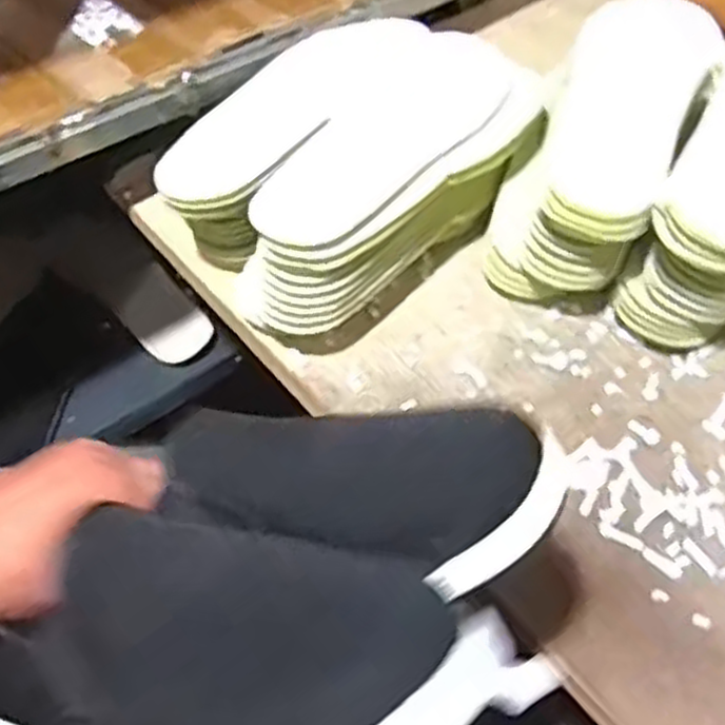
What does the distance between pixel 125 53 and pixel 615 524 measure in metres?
0.439

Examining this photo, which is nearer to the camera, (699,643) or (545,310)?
(699,643)

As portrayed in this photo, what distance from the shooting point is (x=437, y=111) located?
0.548m

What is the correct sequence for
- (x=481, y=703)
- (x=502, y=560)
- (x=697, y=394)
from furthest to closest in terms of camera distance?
(x=697, y=394) → (x=502, y=560) → (x=481, y=703)

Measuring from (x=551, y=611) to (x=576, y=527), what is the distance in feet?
0.167

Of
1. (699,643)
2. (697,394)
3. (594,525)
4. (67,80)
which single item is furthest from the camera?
(67,80)

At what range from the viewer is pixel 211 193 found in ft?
1.641

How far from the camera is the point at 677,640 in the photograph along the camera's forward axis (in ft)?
1.312

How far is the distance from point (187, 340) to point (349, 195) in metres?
0.337

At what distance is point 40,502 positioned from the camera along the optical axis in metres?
0.297

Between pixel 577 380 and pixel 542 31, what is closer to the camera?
pixel 577 380

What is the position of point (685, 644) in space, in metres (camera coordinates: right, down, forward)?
(0.155, 0.136, 0.398)

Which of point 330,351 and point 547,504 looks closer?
point 547,504

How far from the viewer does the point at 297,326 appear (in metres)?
0.496

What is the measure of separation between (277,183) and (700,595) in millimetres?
323

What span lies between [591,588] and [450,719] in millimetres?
241

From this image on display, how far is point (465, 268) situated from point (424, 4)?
0.253 m

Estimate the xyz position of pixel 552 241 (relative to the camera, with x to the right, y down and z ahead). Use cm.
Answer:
(11.2, -7.0, 50.0)

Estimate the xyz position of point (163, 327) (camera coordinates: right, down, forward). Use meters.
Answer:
(-0.192, -0.034, 0.793)

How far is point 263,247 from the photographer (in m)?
0.480

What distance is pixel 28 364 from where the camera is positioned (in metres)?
0.757

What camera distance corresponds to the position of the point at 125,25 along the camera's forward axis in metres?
0.603

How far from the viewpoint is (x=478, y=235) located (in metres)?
0.578
